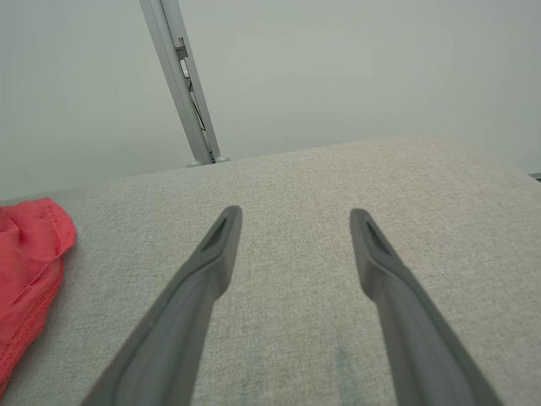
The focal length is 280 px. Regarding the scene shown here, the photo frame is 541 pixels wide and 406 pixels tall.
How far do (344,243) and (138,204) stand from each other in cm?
22.4

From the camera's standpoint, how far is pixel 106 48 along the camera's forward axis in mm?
549

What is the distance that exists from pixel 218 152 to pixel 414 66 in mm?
479

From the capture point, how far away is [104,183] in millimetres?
390

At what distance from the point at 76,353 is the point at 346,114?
0.608 meters

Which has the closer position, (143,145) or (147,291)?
(147,291)

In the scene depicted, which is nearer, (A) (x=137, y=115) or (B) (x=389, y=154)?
(B) (x=389, y=154)

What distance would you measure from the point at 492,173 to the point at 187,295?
12.85 inches

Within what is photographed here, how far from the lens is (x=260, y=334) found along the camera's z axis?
168 millimetres

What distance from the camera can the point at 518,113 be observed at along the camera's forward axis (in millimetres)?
608

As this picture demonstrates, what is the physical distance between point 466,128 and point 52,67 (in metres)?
0.917

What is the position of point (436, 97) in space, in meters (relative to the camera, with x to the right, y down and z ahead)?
(0.382, -0.243, 0.595)

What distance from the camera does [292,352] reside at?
156 mm

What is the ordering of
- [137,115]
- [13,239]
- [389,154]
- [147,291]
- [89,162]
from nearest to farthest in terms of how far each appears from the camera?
[147,291], [13,239], [389,154], [137,115], [89,162]

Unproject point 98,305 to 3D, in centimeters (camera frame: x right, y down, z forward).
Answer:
(-12.0, 7.2, 20.5)

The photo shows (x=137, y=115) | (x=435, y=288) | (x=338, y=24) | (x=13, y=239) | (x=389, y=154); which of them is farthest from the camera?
(x=137, y=115)

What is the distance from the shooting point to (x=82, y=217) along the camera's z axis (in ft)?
1.016

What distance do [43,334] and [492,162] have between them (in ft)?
1.433

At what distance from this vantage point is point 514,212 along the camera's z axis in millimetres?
214

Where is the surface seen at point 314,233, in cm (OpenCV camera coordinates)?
(3.7, 2.6, 23.0)

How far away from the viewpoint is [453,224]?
21.4cm

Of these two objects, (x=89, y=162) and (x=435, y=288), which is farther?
(x=89, y=162)

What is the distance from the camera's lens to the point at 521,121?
0.621m
